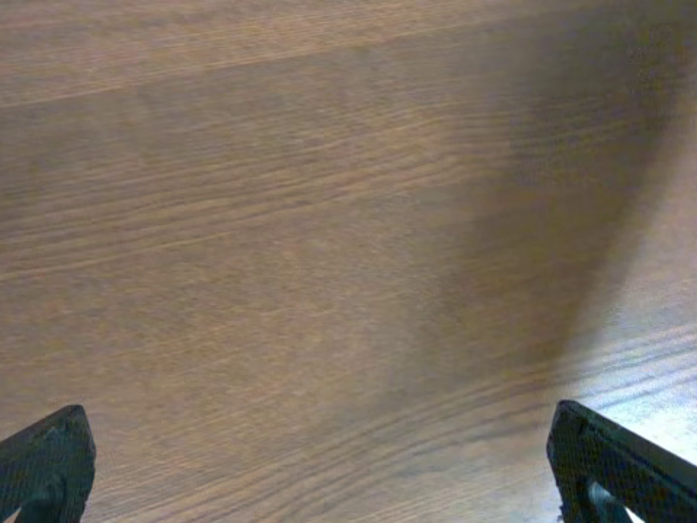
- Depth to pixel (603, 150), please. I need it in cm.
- From the lens, pixel (603, 150) is about 33.8 cm away.
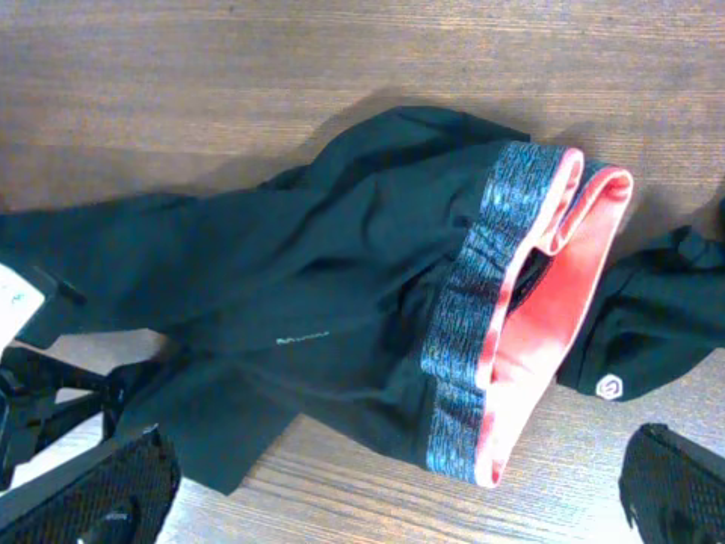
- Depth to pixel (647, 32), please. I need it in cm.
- From the lens, pixel (647, 32) is about 34.0 cm away.
